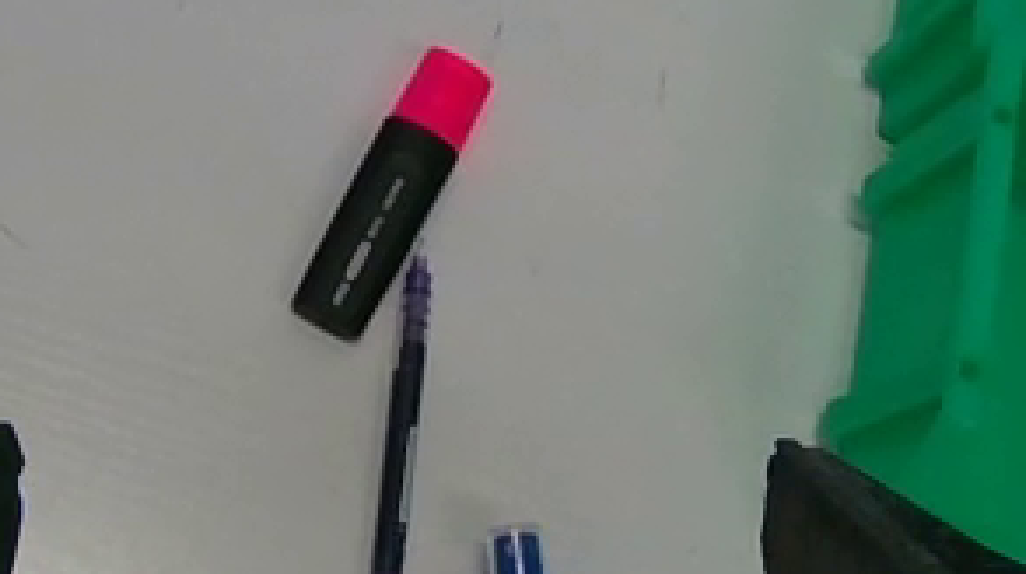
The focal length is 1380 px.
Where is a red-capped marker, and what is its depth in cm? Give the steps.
Pixel: (418, 141)
Edges: (355, 172), (429, 212)
Apparent span = √((429 − 355)² + (212 − 172)²) = 84 px
Real span ≈ 2.7 cm
Distance from the camera = focal length × real span ÷ apparent span = 1380 × 2.7 ÷ 84 = 44.4 cm
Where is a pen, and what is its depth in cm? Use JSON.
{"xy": [404, 421], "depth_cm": 41.9}
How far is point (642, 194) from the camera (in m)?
0.480
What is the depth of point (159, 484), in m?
0.398
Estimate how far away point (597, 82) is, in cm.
49.1
